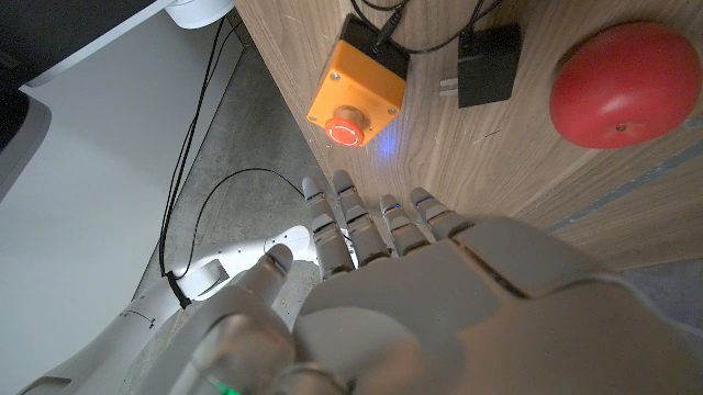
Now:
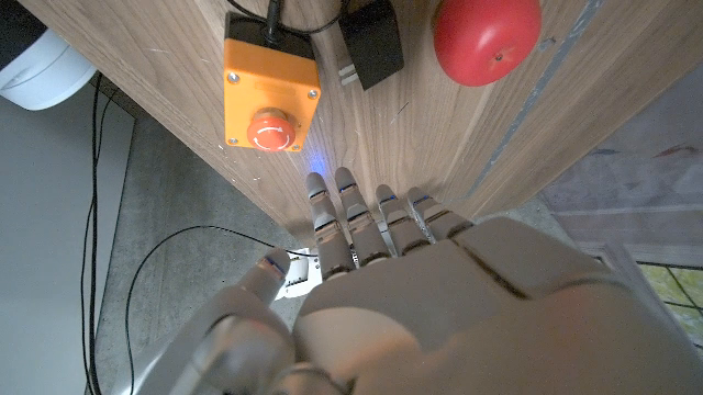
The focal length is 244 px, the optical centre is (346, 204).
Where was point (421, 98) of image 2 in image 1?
[516, 131]
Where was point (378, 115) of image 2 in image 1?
[463, 132]
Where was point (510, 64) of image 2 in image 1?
[632, 139]
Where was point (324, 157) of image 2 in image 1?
[395, 150]
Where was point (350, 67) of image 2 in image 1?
[454, 81]
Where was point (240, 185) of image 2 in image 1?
[313, 147]
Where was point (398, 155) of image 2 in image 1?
[469, 175]
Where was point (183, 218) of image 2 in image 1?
[256, 150]
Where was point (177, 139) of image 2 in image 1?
[271, 78]
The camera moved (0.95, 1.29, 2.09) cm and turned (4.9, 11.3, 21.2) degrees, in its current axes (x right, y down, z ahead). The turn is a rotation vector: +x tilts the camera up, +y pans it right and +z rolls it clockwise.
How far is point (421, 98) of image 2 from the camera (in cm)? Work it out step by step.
In image 1: (516, 131)
Lens distortion: small, but non-square pixels can throw off triangulation
Depth by eye ≈ 31.4 cm
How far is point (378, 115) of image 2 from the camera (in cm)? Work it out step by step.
In image 1: (463, 132)
Lens distortion: small, but non-square pixels can throw off triangulation
Depth by eye ≈ 32.5 cm
